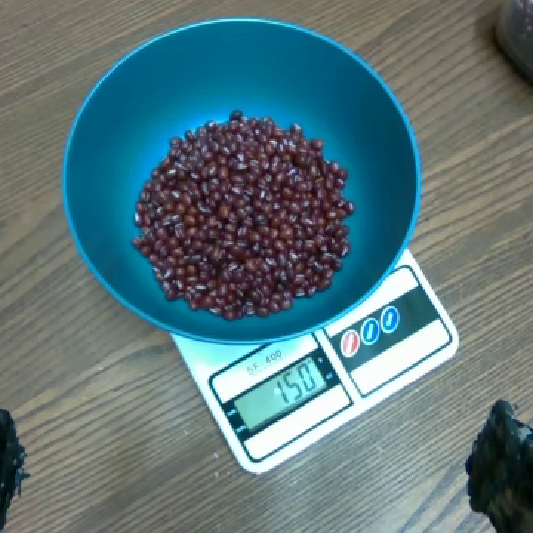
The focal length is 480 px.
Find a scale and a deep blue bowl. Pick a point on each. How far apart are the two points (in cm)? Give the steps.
Scale: at (287, 387), depth: about 28.0 cm
Deep blue bowl: at (261, 67), depth: about 27.2 cm
Offset across the image: about 18.4 cm
Depth offset = 28.0 - 27.2 = 0.8 cm
Straight-line distance = sqrt(offset across the image^2 + depth offset^2) = sqrt(18.4^2 + 0.8^2) = 18.4 cm
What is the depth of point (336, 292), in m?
0.26
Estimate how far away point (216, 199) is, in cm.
26.3
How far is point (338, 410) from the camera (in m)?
0.28
